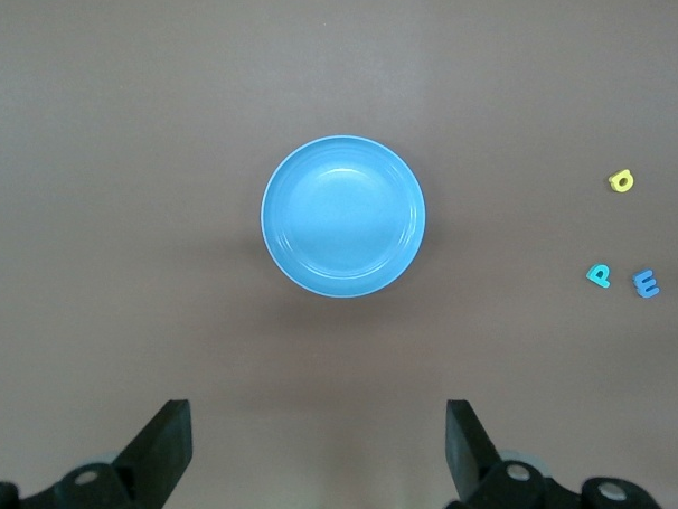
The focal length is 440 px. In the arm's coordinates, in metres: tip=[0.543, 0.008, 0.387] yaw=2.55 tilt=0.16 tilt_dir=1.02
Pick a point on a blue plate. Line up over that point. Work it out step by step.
Blue plate: at (341, 206)
Spot straight below the gripper: (336, 217)
Gap right in the image ≈ 0.007 m
Gap up in the image ≈ 0.013 m
Image right, in the arm's axes = (cos(yaw), sin(yaw)) = (cos(2.55), sin(2.55)) = (-0.830, 0.558)
Image up, in the arm's axes = (-sin(yaw), cos(yaw)) = (-0.558, -0.830)
Move = gap right × image right + gap up × image up = 0.007 × (-0.830, 0.558) + 0.013 × (-0.558, -0.830) = (-0.013, -0.007) m
Target = tip + move = (0.543, 0.008) + (-0.013, -0.007) = (0.530, 0.001) m
Length of the move = √((-0.013)² + (-0.007)²) = 0.015 m
Lined up to begin with (within 0.02 m)? 0.015 < 0.02, so yes
